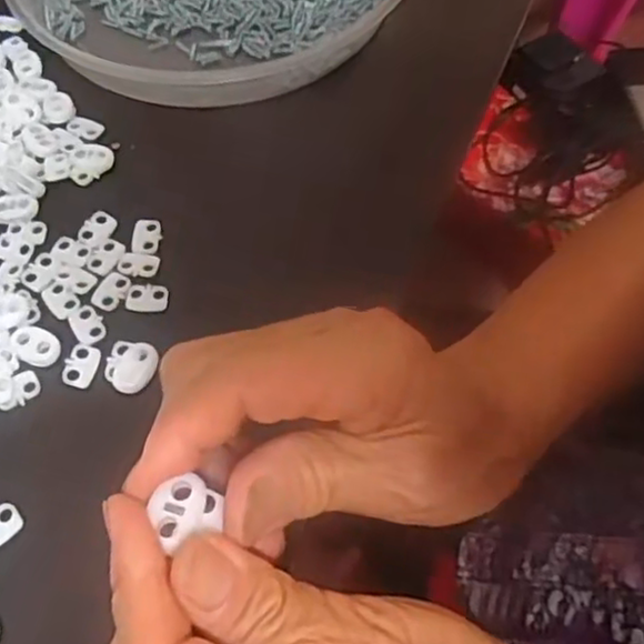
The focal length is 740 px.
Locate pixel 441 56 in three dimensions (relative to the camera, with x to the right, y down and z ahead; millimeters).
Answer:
(62, -142, 389)

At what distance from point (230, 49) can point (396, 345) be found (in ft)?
0.838

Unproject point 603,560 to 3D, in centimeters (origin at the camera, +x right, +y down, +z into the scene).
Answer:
(11.3, 9.5, 32.7)

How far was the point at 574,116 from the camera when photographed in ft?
2.535

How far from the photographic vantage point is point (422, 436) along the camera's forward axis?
213 millimetres

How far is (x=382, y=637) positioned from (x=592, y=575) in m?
0.171

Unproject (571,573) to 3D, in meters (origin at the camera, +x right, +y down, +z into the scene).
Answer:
(0.103, 0.104, 0.338)

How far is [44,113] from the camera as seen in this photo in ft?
1.194

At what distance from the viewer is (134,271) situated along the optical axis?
0.327 metres

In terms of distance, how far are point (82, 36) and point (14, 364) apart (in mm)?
208

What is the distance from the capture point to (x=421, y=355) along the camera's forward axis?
212 millimetres

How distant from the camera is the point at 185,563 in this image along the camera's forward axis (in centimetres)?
19.1

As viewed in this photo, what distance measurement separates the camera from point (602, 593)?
32.4cm

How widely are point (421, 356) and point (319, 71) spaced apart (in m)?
0.222

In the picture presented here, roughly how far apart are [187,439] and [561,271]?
18.4 centimetres

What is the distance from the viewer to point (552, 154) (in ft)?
2.526

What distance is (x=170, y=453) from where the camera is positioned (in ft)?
0.668
